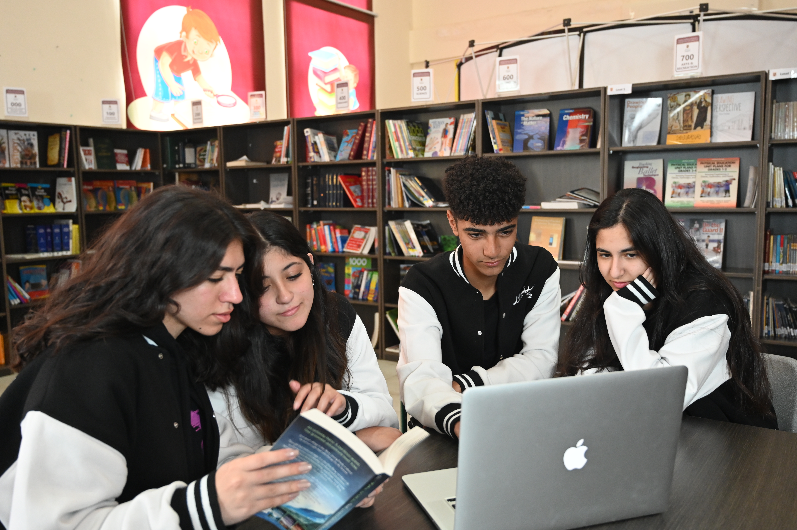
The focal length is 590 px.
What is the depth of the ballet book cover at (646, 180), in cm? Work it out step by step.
Edge pixels: (661, 158), (661, 201)
True size ≈ 25.8 cm
Apparent size = 201 − 158 = 43 px
Distance from the camera = focal length × true size / apparent size = 590 × 25.8 / 43 = 354.0 cm
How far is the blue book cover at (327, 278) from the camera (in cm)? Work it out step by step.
Edge pixels: (330, 262), (331, 291)
True size ≈ 23.1 cm
Apparent size = √((331 − 330)² + (291 − 262)²) = 29 px
Distance from the camera = focal length × true size / apparent size = 590 × 23.1 / 29 = 470.0 cm
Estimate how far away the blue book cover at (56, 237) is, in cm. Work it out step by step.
Edge pixels: (56, 223), (57, 252)
True size ≈ 22.0 cm
Apparent size = √((57 − 56)² + (252 − 223)²) = 29 px
Distance from the camera = focal length × true size / apparent size = 590 × 22.0 / 29 = 447.6 cm
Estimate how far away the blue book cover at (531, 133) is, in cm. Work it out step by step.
Edge pixels: (531, 109), (531, 151)
True size ≈ 26.7 cm
Apparent size = 151 − 109 = 42 px
Distance from the camera = focal length × true size / apparent size = 590 × 26.7 / 42 = 375.1 cm
